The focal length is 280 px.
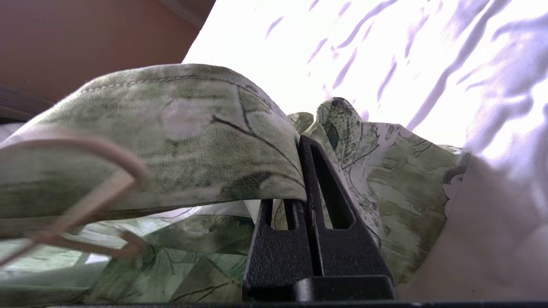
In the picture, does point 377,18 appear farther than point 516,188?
Yes

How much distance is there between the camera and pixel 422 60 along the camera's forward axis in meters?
0.306

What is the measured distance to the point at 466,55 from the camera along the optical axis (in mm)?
275

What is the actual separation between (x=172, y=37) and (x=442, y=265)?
62.88 inches

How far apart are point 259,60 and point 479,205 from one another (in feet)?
1.317

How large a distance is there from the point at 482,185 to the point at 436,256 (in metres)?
0.076

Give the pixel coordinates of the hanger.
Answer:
[86,201]

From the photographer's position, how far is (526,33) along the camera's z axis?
0.247 meters

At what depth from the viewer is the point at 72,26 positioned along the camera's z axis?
1.241 m

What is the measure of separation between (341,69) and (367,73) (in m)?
0.042

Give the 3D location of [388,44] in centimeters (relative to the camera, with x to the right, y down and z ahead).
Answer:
(14.1, -13.9, 34.0)

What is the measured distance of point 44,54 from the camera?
1.241m

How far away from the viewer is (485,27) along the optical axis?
26.9cm

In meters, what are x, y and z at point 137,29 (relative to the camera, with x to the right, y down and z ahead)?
(-0.691, -0.636, 1.375)

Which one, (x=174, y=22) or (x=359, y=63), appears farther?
(x=174, y=22)

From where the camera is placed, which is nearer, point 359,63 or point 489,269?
point 489,269

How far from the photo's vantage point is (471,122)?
0.875 ft

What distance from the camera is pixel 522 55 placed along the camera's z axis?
245mm
